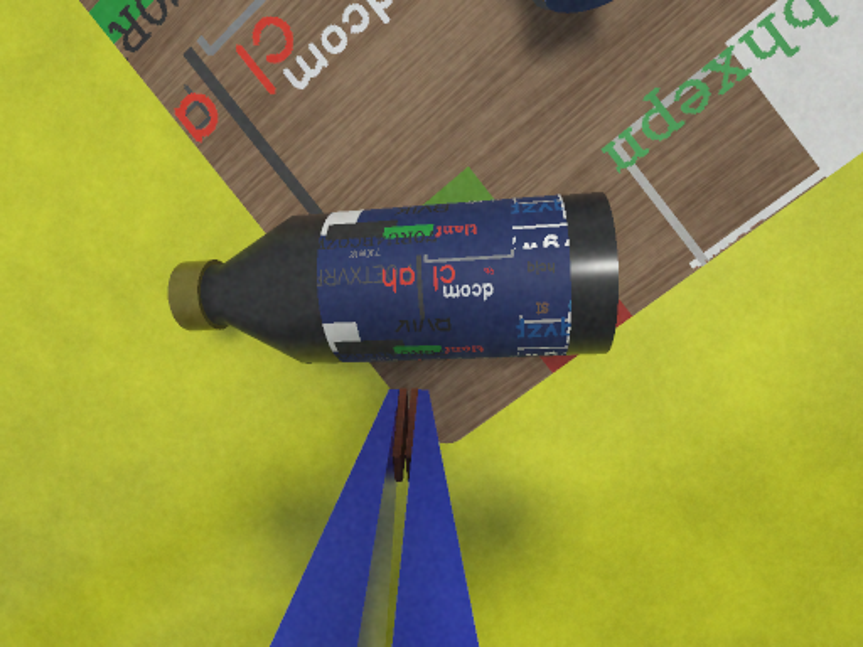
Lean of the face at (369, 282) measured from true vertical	84 degrees
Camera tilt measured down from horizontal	78 degrees
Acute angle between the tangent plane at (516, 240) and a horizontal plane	29 degrees
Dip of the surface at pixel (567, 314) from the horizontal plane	22 degrees
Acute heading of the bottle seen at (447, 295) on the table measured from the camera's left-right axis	4 degrees
